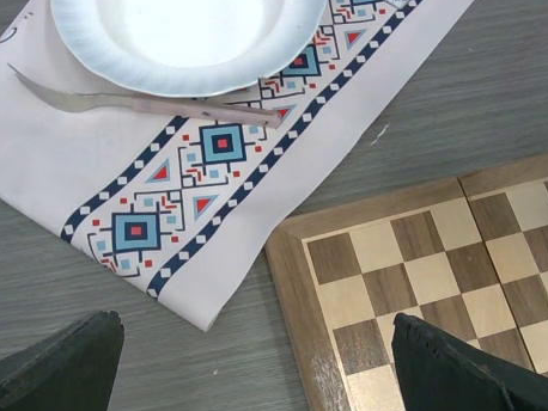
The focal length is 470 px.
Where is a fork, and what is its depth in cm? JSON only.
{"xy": [69, 102], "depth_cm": 36.2}
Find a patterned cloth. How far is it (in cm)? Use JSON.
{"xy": [174, 202], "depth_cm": 34.6}
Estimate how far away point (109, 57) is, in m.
0.34
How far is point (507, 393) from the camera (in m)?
0.08
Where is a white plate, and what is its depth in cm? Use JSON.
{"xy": [176, 36], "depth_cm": 37.0}
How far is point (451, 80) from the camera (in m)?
0.38
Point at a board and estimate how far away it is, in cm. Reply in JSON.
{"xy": [476, 253], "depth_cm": 31.6}
